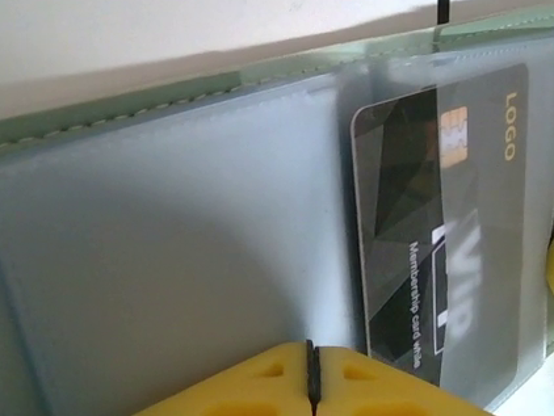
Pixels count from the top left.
By my estimate, the surface at (248, 29) is 8.3 centimeters from the camera.
The distance from the camera to the surface at (97, 142) is 6.7 centimeters.
Of the surface at (320, 217) and the surface at (13, 25), the lower depth value goes to the surface at (13, 25).
The surface at (96, 303) lies at roughly 7.1 centimeters from the camera.
The camera's distance to the surface at (222, 219) comes out to 7.9 centimeters.
The z-distance from the camera to the surface at (74, 222) is 6.7 centimeters.
